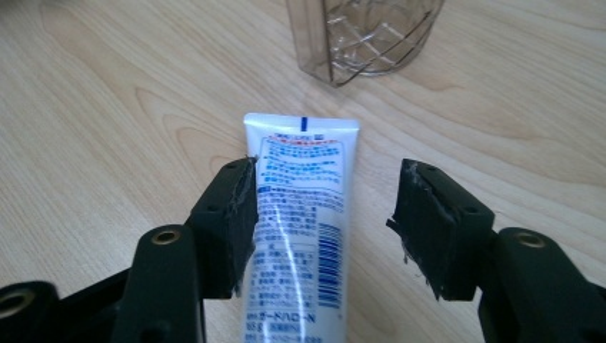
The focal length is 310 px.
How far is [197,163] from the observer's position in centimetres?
17.4

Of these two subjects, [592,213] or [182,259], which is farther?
[592,213]

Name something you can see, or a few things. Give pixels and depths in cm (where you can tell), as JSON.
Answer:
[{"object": "white toothpaste-style tube", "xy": [300, 215], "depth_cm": 12.8}, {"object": "clear patterned drinking glass", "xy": [372, 36]}]

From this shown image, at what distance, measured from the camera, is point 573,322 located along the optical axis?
4.8cm

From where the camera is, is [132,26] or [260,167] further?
[132,26]

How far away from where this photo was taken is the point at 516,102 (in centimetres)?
17.7

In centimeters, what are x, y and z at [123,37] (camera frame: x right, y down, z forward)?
(-12.5, -9.3, 21.6)

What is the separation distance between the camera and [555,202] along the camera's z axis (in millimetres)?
154

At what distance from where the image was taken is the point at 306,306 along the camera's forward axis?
112mm

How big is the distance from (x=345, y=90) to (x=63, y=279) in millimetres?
180

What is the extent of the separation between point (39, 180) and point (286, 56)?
0.163m

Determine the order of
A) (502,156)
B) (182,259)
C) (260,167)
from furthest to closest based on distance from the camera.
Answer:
(502,156) > (260,167) > (182,259)

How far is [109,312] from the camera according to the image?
63 mm

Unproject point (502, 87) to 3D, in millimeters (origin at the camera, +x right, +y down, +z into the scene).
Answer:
(118, -49, 181)

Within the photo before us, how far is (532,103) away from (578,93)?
2.8cm

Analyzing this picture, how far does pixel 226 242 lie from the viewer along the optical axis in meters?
0.073

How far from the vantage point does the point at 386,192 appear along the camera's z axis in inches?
6.32

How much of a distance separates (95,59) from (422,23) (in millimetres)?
220
